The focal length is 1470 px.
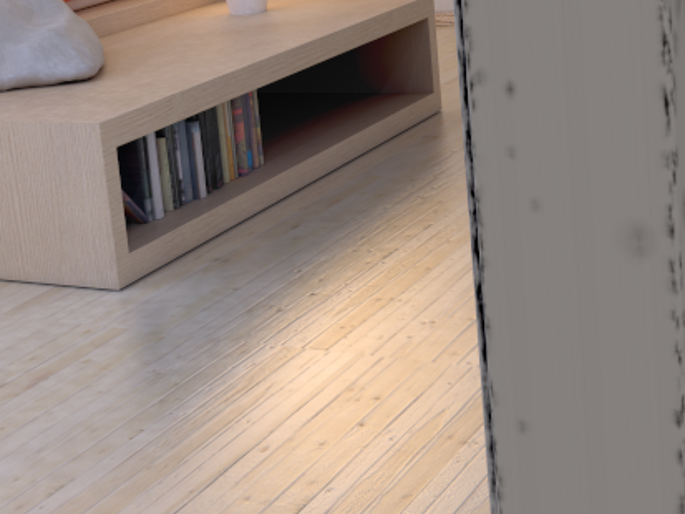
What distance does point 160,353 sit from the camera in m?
2.27

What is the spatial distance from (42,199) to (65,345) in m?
0.37

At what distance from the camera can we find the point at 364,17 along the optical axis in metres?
3.46

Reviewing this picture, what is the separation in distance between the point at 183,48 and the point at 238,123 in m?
0.29

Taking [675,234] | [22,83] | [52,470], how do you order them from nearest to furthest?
[675,234] < [52,470] < [22,83]

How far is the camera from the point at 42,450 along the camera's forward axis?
1945 millimetres

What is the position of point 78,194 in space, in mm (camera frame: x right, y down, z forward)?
(-463, -108, 2560)

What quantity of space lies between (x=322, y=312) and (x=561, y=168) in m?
1.89

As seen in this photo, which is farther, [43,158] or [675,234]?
[43,158]

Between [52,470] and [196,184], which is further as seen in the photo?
[196,184]

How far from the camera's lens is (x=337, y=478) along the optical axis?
181cm

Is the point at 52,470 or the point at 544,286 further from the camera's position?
the point at 52,470

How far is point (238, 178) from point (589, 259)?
8.51 ft

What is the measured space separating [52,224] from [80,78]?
1.41 feet

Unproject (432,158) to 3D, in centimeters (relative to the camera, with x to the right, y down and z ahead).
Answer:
(20, -22, 336)

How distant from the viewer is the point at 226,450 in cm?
191

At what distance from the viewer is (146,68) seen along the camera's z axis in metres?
3.02

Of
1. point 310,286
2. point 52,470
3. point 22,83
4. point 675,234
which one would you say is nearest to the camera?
point 675,234

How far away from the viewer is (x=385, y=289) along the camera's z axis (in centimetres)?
249

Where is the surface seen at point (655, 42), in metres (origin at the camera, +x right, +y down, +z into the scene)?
(0.10, -0.07, 0.48)

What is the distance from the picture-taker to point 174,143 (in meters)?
2.87

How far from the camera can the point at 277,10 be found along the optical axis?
3735mm

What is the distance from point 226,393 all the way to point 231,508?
14.1 inches
